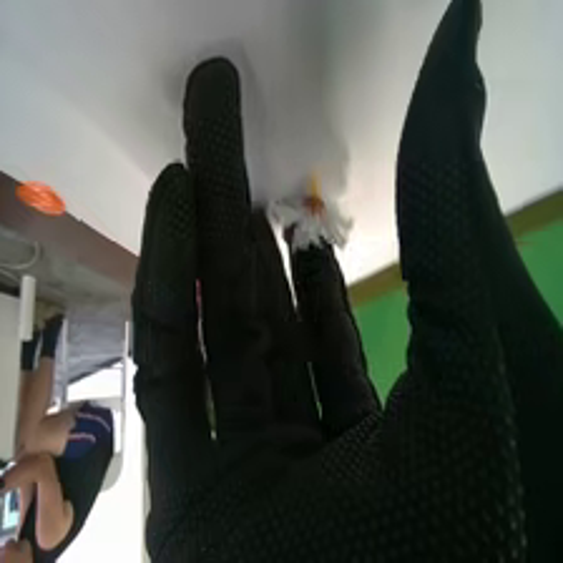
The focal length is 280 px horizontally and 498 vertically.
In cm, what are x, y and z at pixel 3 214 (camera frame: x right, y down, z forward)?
(-13.2, -1.7, 13.3)

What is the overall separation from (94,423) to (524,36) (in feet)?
8.28

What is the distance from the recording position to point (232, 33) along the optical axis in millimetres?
94

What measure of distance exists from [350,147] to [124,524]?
2985 mm

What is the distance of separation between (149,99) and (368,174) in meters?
0.11

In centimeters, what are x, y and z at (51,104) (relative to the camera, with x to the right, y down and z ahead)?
(-8.3, -3.5, 10.1)

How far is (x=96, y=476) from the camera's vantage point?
1.99 meters

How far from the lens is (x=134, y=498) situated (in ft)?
8.21

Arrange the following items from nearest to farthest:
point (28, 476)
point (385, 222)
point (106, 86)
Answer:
point (106, 86), point (385, 222), point (28, 476)

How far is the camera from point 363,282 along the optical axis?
0.28 meters

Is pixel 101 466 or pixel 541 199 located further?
pixel 101 466

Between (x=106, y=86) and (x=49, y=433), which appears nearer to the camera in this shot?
(x=106, y=86)

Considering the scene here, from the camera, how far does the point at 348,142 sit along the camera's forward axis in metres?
0.14

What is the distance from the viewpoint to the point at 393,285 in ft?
0.94

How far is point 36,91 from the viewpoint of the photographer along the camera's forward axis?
0.318ft

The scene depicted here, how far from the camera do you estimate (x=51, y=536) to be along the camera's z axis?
70.77 inches

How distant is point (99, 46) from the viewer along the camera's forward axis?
0.296 ft

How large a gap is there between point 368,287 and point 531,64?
0.17 m

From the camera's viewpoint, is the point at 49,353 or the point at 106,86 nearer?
the point at 106,86

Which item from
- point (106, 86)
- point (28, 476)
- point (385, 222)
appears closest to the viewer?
point (106, 86)

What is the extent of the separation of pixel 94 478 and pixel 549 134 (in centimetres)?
249.4

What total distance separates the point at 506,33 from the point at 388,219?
0.09 metres

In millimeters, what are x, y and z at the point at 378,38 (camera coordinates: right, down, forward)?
(36, -51, 107)
